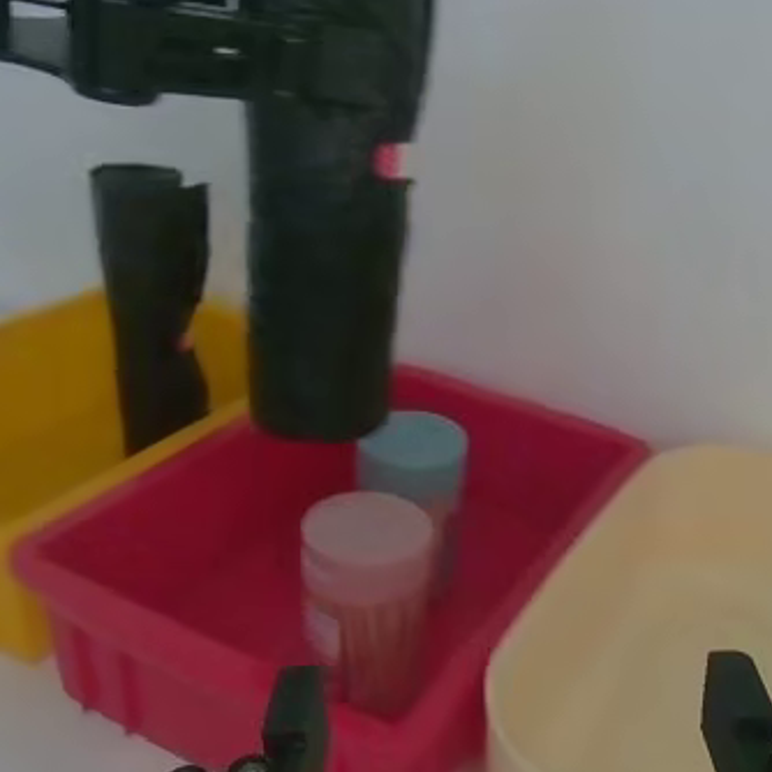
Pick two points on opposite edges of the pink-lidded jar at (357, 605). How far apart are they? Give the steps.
Physical span ≈ 4.9 cm
Edge pixels: (306, 605), (426, 605)
Apparent span = 426 - 306 = 120 px
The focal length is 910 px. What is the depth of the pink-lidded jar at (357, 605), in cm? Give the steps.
Distance from the camera = focal length * physical span / apparent span = 910 * 4.9 / 120 = 37.2 cm
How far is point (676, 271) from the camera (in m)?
0.448
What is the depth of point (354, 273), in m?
0.296
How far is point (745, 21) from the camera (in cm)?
38.5
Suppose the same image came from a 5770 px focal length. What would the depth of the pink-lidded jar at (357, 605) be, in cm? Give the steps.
Distance from the camera = focal length * physical span / apparent span = 5770 * 4.9 / 120 = 235.6 cm
